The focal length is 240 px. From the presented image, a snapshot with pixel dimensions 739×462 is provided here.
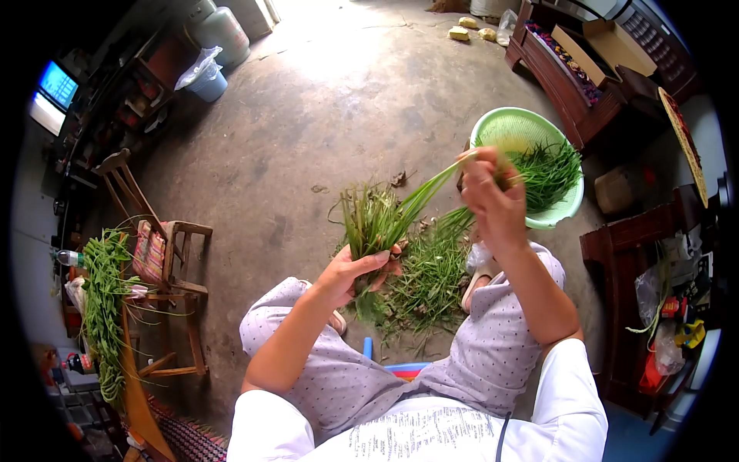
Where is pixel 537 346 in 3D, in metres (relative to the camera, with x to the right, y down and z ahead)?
(0.290, 0.203, 0.307)

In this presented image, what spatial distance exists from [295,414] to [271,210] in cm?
86.3

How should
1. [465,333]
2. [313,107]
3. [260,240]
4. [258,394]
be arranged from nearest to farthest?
[258,394] → [465,333] → [260,240] → [313,107]

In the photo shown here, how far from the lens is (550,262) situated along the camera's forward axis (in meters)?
0.33

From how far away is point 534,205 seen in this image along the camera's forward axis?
0.51 meters

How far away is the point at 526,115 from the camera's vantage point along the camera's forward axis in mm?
475

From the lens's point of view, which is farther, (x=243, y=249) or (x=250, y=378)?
(x=243, y=249)

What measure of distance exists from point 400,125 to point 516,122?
53.3 cm

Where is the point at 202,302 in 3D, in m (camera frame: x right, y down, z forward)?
(-0.844, 0.352, 0.915)

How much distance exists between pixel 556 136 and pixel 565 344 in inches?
20.74

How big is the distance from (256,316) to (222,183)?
976 millimetres

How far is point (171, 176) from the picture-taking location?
1.12 meters

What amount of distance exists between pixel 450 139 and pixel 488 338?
80.0cm

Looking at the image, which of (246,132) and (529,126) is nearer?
(529,126)

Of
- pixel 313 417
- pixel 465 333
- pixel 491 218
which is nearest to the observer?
pixel 491 218

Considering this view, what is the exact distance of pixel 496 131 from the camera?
0.54m

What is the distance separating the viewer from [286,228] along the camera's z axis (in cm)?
91.9

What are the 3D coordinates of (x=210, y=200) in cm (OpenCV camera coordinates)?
(-86.2, -16.7, 104.4)

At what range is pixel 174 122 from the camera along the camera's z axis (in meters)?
1.25

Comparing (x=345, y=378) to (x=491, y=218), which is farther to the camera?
(x=345, y=378)

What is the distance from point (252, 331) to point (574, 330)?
21.17 inches

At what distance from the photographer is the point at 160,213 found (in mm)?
1108

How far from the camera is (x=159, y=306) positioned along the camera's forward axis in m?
0.91
